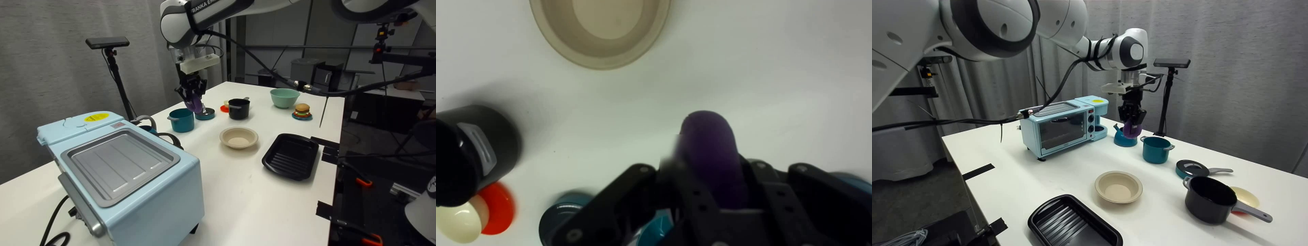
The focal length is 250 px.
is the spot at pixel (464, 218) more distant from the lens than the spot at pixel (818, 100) yes
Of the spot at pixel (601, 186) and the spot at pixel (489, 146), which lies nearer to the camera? the spot at pixel (489, 146)
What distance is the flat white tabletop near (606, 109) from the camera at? approximately 33.7 centimetres
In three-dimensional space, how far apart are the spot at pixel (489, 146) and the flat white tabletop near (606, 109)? approximately 14.9 centimetres
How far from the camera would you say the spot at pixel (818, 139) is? approximately 31.9 centimetres
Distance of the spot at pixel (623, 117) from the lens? approximately 33.8 centimetres
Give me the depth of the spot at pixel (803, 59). approximately 29.4 centimetres
